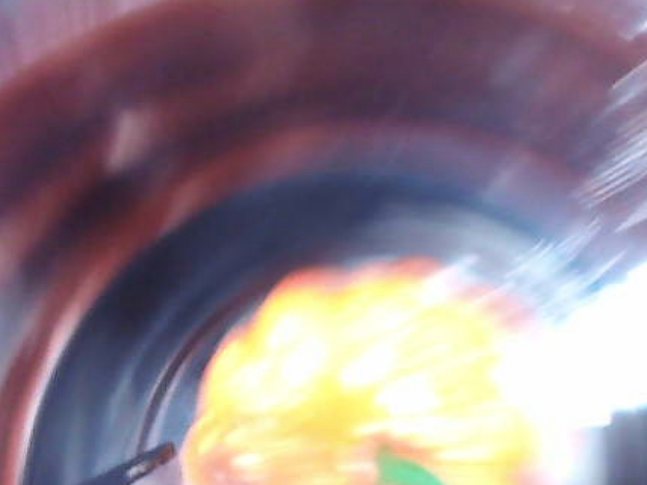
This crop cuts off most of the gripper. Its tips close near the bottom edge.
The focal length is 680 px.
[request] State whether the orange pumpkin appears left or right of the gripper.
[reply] left
